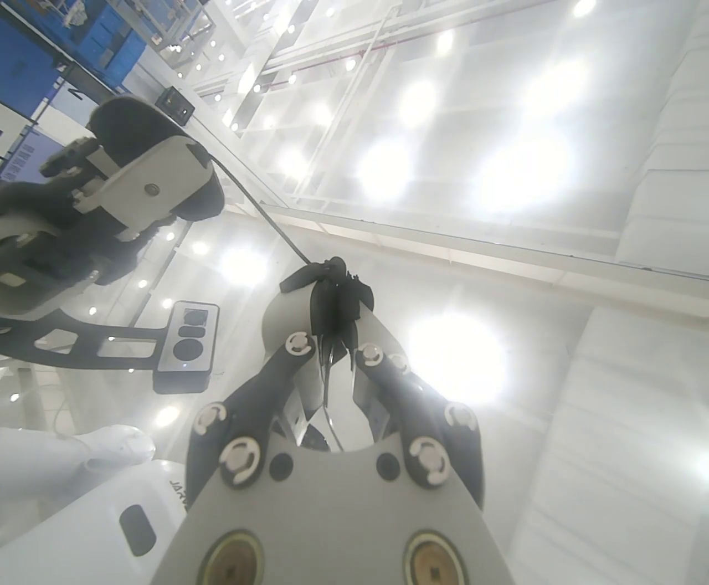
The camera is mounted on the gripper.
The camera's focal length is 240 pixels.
By my estimate, the spot at 615,516 is 128 cm from the camera.
The spot at 569,542 appears at a camera distance of 133 cm.
By my estimate, the spot at 482,127 is 282 cm from the camera.
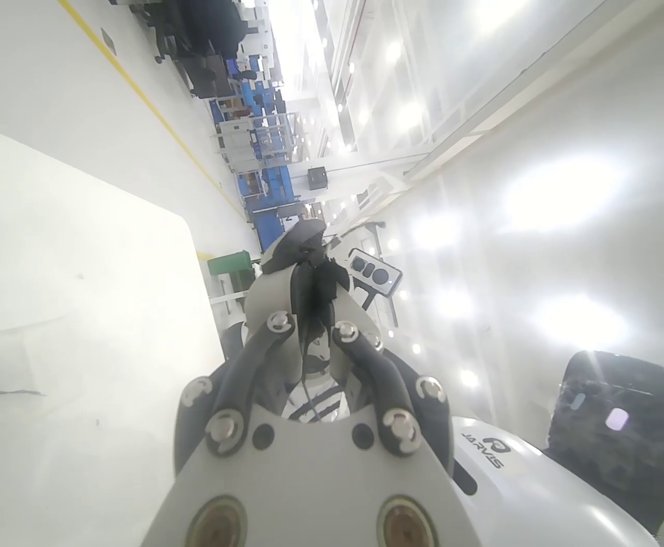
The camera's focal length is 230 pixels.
By my estimate, the spot at 535,545 is 27 cm from the camera.
The spot at 84,341 appears at a camera distance of 33 cm.
By my estimate, the spot at 273,275 is 12 cm from the camera.
